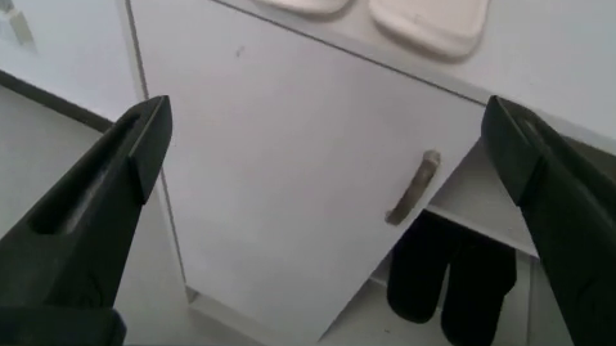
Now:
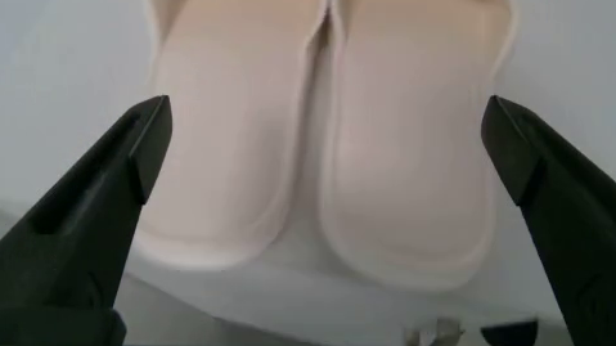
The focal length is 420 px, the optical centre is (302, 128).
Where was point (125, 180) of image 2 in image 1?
on the gripper
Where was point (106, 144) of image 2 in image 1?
on the gripper
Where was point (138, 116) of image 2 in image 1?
on the gripper
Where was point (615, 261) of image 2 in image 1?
on the gripper
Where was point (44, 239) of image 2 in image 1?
on the gripper
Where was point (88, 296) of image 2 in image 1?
on the gripper
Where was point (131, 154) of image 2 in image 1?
on the gripper
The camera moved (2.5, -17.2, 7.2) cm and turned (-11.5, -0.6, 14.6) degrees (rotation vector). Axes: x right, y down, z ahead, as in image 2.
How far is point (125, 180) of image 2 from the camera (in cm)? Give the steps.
Same point in image 1: it moves with the camera, so can't triangulate
Depth ≈ 9.1 cm
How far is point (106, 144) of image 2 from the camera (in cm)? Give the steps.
Same point in image 1: it moves with the camera, so can't triangulate
Depth ≈ 9.6 cm
